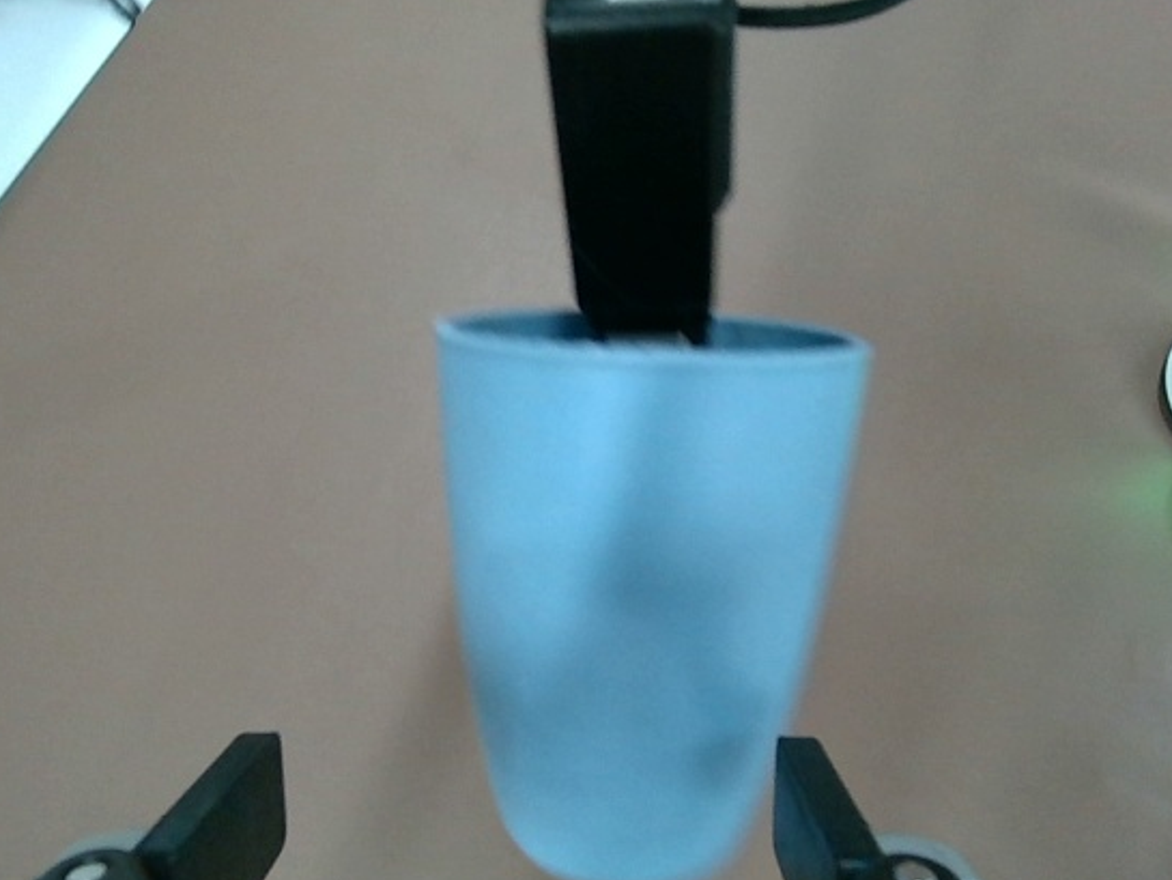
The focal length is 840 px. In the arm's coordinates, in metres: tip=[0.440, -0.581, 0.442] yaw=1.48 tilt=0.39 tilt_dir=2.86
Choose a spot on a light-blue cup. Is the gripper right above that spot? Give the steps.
Light-blue cup: at (648, 493)
Going straight down, the gripper lands at: (527, 778)
Error right in the picture: about 0.021 m
Error up in the picture: about 0.052 m
Picture right, in the arm's axes = (cos(yaw), sin(yaw)) = (cos(1.48), sin(1.48)) = (0.091, 0.996)
Picture up, in the arm's axes = (-sin(yaw), cos(yaw)) = (-0.996, 0.091)
Move = error right * picture right + error up * picture up = 0.021 * (0.091, 0.996) + 0.052 * (-0.996, 0.091) = (-0.050, 0.026) m
Goal = tip + move = (0.440, -0.581) + (-0.050, 0.026) = (0.390, -0.555) m
Distance to move = sqrt((-0.050)^2 + 0.026^2) = 0.056 m
Lined up (within 0.02 m)? 0.056 >= 0.02, so no
